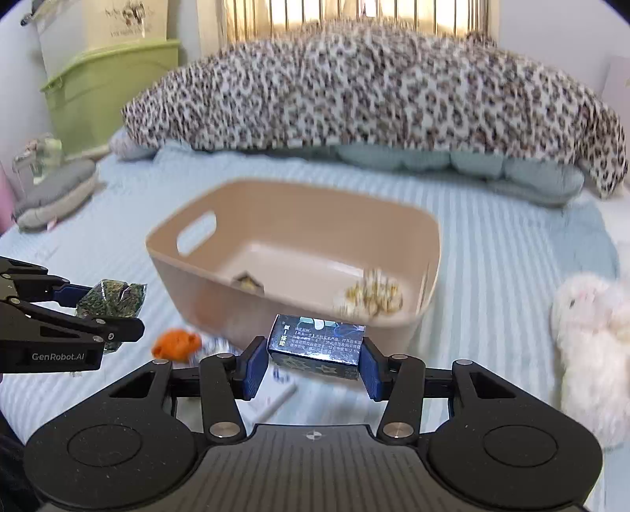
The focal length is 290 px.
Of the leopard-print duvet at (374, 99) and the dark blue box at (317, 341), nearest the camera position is the dark blue box.
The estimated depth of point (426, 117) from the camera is 53.7 centimeters.
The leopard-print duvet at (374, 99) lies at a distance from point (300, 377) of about 58.3 centimeters.
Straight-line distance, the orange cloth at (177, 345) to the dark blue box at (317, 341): 21.9 centimeters.
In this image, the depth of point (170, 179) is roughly 68.1 centimeters.
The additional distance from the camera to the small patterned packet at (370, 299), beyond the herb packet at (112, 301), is 17.1 centimeters.
